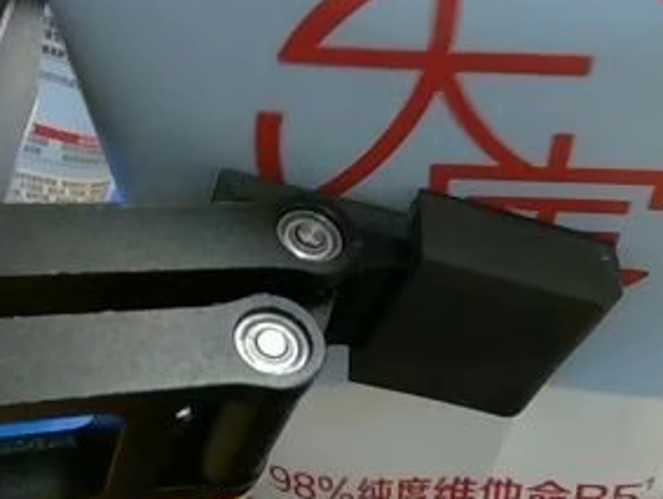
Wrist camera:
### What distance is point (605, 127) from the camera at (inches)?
About 3.1 in from the camera.

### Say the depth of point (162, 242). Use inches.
3.1 in from the camera.

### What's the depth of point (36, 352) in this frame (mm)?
It's about 73 mm away.

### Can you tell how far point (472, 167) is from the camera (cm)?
Depth: 8.2 cm.

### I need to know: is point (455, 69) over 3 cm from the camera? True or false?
true

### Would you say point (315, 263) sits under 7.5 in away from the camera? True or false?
true

